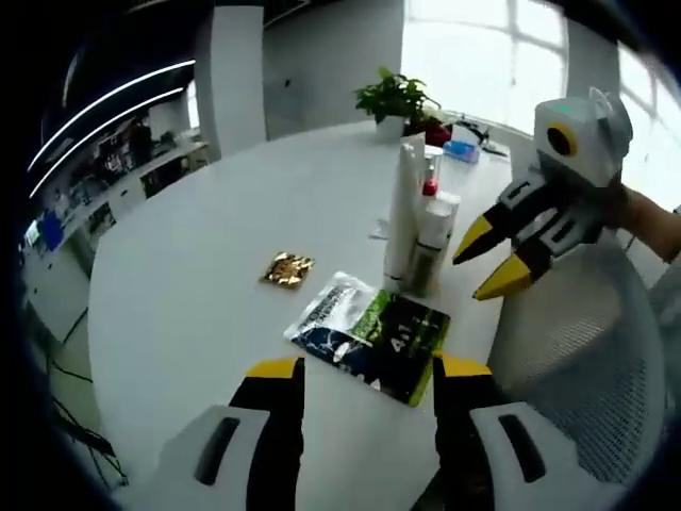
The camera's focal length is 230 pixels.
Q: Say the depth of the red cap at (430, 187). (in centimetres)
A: 22.5
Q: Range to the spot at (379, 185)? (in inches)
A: 20.7
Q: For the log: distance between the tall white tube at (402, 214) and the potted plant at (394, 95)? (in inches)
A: 38.1
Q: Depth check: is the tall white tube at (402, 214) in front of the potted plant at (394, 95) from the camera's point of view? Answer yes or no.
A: Yes
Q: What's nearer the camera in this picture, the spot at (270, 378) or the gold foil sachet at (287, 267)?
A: spot at (270, 378)
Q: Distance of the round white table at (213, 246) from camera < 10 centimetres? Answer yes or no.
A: No
